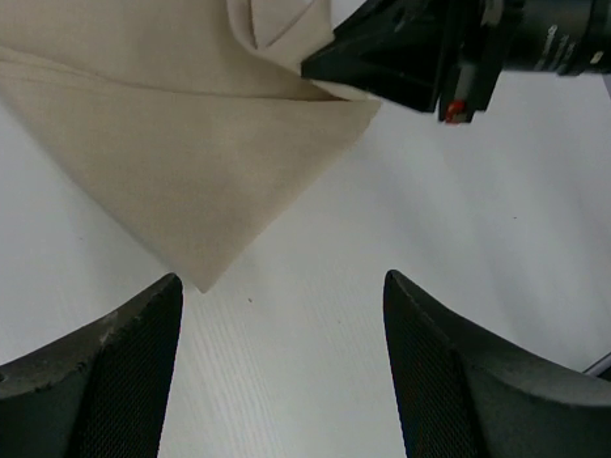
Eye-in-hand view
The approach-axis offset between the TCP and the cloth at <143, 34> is 289mm.
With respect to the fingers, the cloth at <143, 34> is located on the left.
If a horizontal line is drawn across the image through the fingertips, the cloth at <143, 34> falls above it.
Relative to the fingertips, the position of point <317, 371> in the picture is lower.
